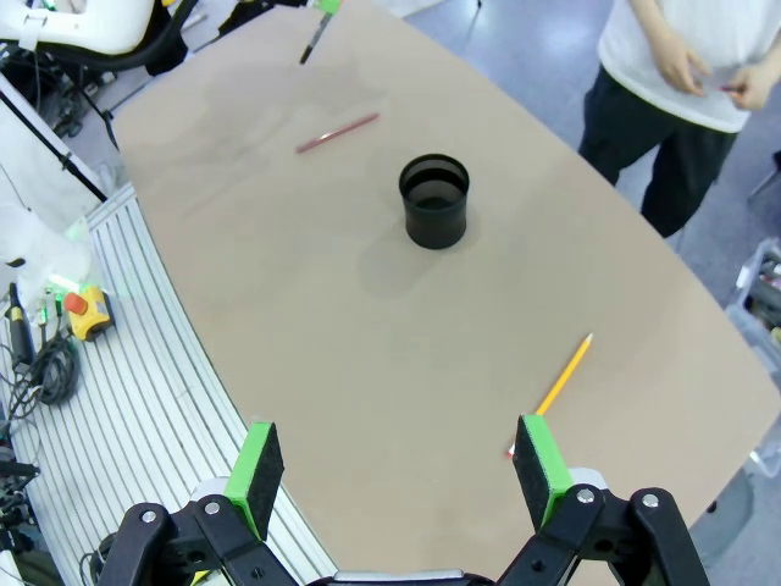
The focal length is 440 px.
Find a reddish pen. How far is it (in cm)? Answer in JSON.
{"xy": [359, 122], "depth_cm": 66.7}
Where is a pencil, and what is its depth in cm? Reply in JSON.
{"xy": [579, 354], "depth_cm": 50.7}
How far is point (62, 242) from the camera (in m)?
0.72
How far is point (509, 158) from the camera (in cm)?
61.7
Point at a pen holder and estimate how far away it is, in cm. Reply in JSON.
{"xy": [435, 182], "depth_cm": 55.1}
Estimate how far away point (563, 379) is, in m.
0.50
